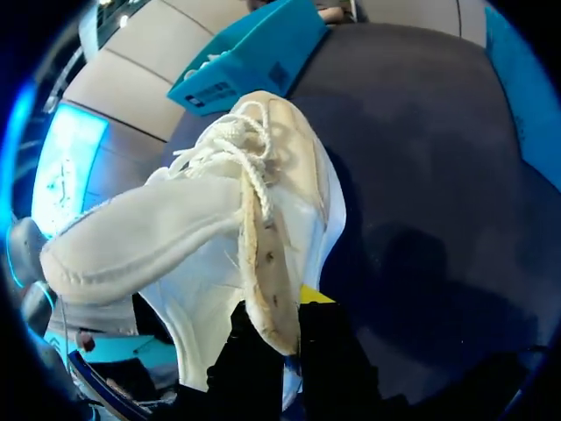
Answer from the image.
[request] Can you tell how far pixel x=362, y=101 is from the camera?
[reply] 21.6 cm.
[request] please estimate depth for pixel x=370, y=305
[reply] 17.0 cm.
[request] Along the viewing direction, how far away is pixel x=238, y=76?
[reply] 23.7 cm.
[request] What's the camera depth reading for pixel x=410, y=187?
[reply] 17.2 cm.
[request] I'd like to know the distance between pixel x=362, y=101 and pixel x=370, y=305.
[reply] 26.7 cm.
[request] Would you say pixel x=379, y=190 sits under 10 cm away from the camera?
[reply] No.
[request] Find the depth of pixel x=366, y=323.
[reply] 16.7 cm.
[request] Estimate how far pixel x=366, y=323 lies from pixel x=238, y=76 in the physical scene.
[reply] 39.8 cm.
